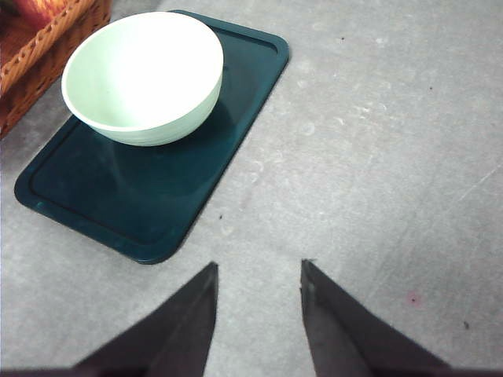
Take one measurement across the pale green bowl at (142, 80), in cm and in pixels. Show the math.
Actual span ≈ 12.8 cm
Edges: (64, 70), (220, 85)
Span in the image = √((220 - 64)² + (85 - 70)²) = 157 px
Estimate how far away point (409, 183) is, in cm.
30.0
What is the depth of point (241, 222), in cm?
29.2
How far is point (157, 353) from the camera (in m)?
0.07
